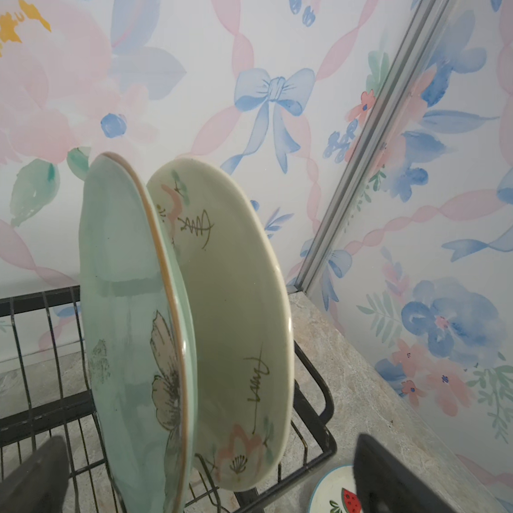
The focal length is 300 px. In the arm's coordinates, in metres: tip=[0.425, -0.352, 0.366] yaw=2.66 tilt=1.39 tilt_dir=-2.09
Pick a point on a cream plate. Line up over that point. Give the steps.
Cream plate: at (258, 400)
Where the gripper would land: (193, 492)
Gap right in the picture ≈ 0.032 m
Gap up in the picture ≈ 0.040 m
Picture right, in the arm's axes = (cos(yaw), sin(yaw)) = (cos(2.66), sin(2.66)) = (-0.886, 0.463)
Picture up, in the arm's axes = (-sin(yaw), cos(yaw)) = (-0.463, -0.886)
Move = gap right × picture right + gap up × picture up = 0.032 × (-0.886, 0.463) + 0.040 × (-0.463, -0.886) = (-0.047, -0.021) m
Target = tip + move = (0.425, -0.352) + (-0.047, -0.021) = (0.378, -0.373) m
Distance to move = √((-0.047)² + (-0.021)²) = 0.051 m
Lined up already (within 0.02 m)? 0.051 ≥ 0.02, so no
